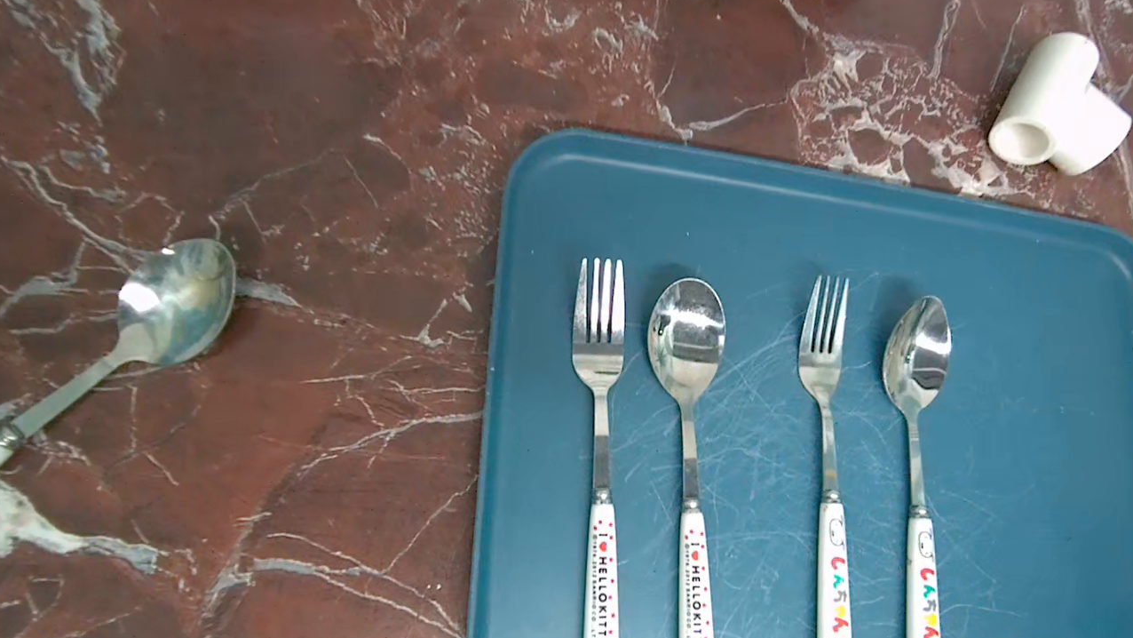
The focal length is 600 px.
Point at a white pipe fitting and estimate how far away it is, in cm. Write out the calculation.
Position in the image: (1064, 124)
Edges: (1015, 83), (1123, 139)
Apparent span = sqrt((1123 - 1015)^2 + (139 - 83)^2) = 122 px
Real span: about 6.3 cm
Distance = focal length * real span / apparent span = 600 * 6.3 / 122 = 31.0 cm
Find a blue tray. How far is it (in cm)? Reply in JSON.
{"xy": [1052, 446], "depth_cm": 32.2}
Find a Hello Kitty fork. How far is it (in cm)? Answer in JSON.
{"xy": [597, 328], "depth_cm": 26.6}
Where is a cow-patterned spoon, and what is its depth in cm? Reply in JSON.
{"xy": [176, 294], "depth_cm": 21.3}
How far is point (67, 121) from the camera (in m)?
0.238
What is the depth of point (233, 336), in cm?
24.1
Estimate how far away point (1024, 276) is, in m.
0.335
